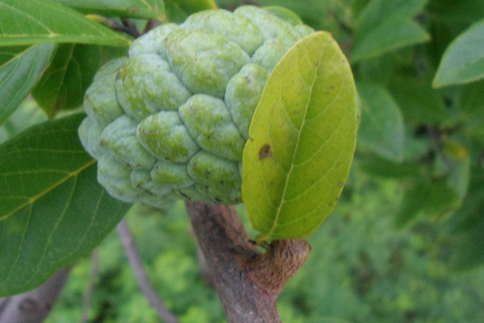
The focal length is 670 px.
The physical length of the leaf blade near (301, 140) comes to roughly six centimetres.
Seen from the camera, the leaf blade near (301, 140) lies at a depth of nineteen centimetres.
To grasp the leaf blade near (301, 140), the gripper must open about three centimetres.
